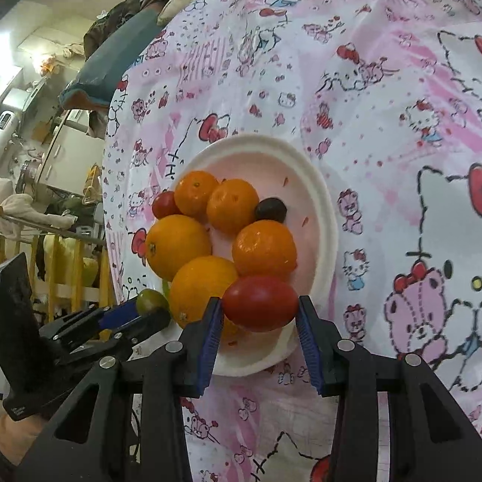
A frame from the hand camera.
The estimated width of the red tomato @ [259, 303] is 38 mm.
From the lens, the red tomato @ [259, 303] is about 108 mm away.
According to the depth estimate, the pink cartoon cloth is 103 mm from the camera.
